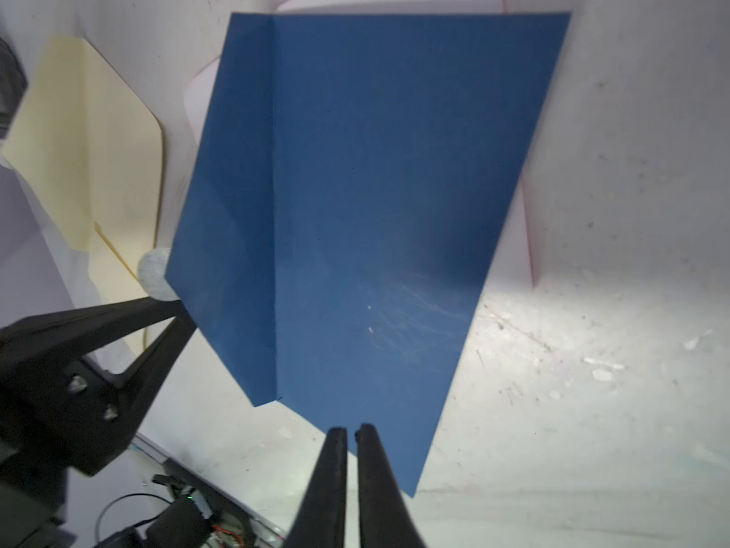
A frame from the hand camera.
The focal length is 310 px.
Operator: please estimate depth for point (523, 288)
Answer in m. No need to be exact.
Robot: 0.12
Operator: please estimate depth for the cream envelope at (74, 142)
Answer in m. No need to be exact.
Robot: 0.26
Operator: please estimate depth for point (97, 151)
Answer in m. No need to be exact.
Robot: 0.26
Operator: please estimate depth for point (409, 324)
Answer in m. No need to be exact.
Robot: 0.15
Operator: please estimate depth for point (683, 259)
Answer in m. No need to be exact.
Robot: 0.10
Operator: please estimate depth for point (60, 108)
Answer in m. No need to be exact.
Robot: 0.24
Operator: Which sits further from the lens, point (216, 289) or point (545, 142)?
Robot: point (216, 289)
